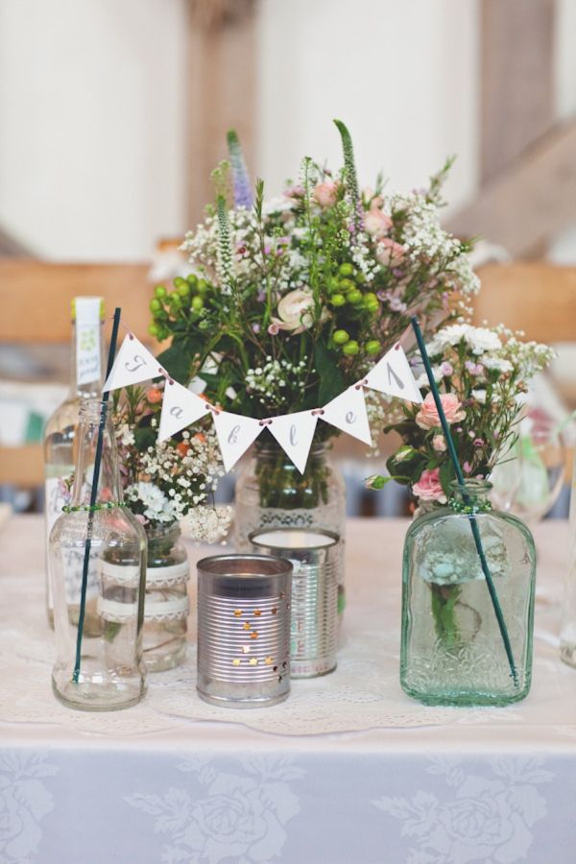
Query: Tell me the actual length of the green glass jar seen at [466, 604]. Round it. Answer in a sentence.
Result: I'd put the green glass jar seen at [466, 604] at 16 centimeters.
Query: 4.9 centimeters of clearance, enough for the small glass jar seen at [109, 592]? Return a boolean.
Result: false
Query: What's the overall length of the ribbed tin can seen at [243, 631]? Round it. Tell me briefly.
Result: 11 centimeters.
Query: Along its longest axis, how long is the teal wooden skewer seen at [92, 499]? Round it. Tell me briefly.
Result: 27 centimeters, roughly.
